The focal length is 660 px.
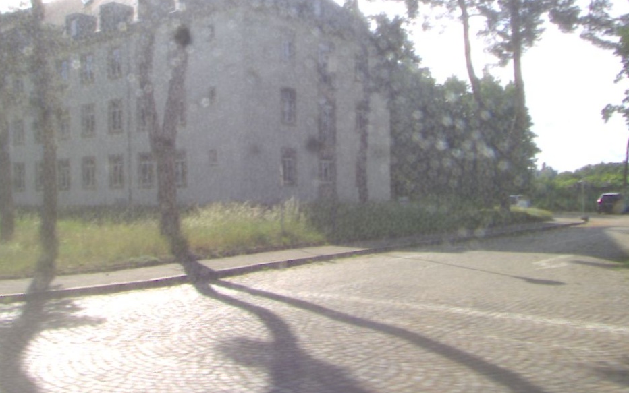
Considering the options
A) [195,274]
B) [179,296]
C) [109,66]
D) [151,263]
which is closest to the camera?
[179,296]

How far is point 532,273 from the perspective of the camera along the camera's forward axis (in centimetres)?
1338

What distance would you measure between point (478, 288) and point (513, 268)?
338 centimetres

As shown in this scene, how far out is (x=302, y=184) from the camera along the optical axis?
41100 millimetres

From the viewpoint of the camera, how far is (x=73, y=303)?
31.3 feet

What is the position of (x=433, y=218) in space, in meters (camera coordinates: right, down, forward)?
(4.73, 0.87, 27.10)

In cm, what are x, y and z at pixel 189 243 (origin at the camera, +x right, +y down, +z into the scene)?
(-304, 110, 1590)

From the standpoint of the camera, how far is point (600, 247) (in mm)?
20525

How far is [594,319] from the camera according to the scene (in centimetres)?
856

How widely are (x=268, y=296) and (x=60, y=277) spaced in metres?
4.44

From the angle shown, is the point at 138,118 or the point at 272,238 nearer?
the point at 272,238

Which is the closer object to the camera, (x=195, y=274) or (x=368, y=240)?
(x=195, y=274)

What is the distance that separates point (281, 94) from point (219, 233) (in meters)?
23.4

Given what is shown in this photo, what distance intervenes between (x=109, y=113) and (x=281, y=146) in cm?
1263

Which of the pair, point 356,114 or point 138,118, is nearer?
point 138,118

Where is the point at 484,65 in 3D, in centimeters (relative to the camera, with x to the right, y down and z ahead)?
(987, -737, 3986)

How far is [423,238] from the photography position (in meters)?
22.3

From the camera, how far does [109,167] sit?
43.4m

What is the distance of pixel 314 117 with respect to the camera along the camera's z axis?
42203 mm

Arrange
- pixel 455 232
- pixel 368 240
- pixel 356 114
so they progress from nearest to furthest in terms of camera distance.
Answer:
pixel 368 240, pixel 455 232, pixel 356 114

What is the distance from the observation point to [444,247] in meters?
19.6

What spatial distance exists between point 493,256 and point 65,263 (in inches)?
402

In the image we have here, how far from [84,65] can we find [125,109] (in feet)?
18.6
